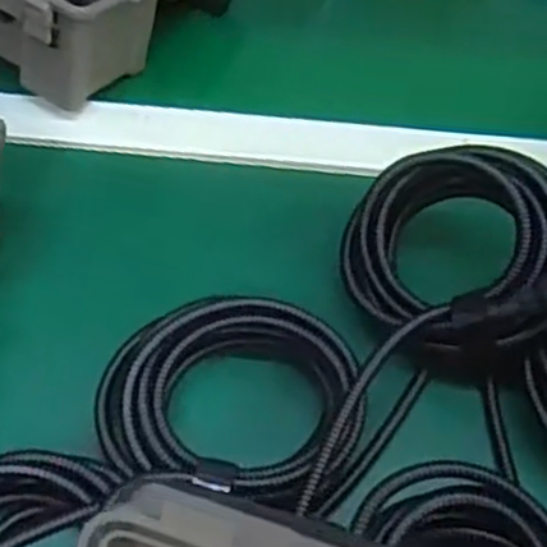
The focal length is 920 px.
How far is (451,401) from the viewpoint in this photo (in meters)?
0.53

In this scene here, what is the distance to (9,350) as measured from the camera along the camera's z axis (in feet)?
1.73

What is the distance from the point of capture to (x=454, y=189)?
487 mm

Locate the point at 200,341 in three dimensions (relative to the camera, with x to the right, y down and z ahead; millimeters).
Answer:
(-37, 34, 458)

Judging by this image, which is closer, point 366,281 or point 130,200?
point 366,281

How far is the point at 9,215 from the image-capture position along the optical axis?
0.52 metres

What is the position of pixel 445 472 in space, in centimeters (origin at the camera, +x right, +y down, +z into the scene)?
(7.6, 8.8, 41.8)

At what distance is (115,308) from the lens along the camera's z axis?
560 mm

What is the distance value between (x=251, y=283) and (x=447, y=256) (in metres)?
0.13

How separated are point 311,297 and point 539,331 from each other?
0.17 metres

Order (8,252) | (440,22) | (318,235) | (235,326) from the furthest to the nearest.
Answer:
1. (440,22)
2. (318,235)
3. (8,252)
4. (235,326)

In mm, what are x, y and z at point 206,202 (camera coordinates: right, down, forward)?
(-43, -45, 577)

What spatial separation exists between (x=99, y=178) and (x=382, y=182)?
0.569 ft

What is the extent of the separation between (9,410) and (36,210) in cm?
11.6

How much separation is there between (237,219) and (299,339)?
141 mm

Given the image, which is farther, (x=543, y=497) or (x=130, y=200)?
(x=130, y=200)

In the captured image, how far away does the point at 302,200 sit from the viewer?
1.921ft

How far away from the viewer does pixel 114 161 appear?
55.2 cm

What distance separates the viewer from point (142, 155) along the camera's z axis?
0.56 m

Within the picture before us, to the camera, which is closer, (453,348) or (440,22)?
(453,348)

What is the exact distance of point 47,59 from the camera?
566 millimetres

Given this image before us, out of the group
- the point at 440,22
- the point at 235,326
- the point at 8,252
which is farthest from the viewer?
the point at 440,22

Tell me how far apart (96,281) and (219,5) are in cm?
24.9
